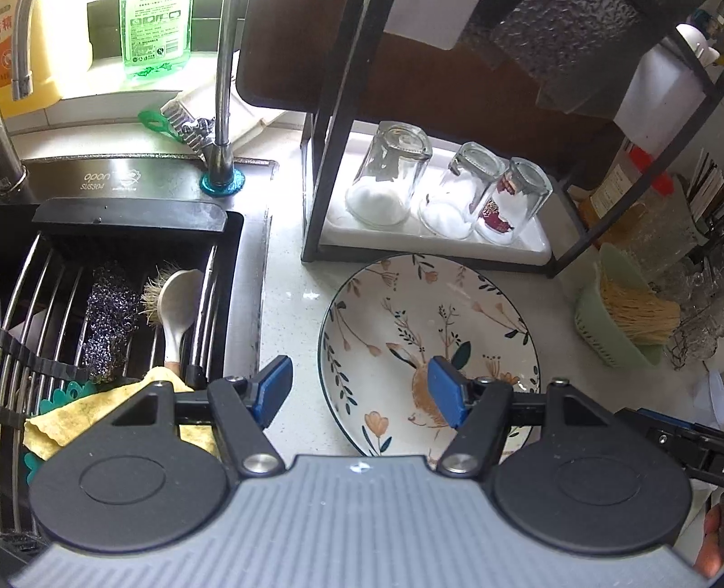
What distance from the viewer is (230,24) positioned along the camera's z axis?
0.553 ft

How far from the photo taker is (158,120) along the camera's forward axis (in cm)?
30.0

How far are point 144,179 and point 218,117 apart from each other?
11.5 cm

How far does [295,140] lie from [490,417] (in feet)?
1.178

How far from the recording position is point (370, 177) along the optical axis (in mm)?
286

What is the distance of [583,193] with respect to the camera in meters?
0.470

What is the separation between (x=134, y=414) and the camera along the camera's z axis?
7.3 cm

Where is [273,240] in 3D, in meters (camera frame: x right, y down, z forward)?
(-0.075, -0.038, 0.282)

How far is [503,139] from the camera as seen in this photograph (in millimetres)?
285

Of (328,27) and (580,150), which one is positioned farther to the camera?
(580,150)

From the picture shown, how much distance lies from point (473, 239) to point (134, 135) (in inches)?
15.60

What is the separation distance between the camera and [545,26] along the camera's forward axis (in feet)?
0.420

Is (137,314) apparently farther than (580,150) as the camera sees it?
No

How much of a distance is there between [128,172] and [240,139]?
0.126 m

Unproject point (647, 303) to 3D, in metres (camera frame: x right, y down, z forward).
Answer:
(0.323, 0.021, 0.283)

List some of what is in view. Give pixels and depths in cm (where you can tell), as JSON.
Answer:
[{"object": "tap", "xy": [224, 91], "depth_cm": 21.5}, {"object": "yellow cloth", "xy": [82, 412]}, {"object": "floral plate", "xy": [407, 326], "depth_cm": 26.7}, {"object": "scourer", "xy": [107, 321], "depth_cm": 24.6}, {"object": "dark rack", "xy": [317, 190], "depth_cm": 20.8}, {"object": "steel sink", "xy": [150, 181], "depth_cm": 27.9}]

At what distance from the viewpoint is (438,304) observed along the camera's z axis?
286 millimetres

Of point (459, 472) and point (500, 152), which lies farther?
point (500, 152)
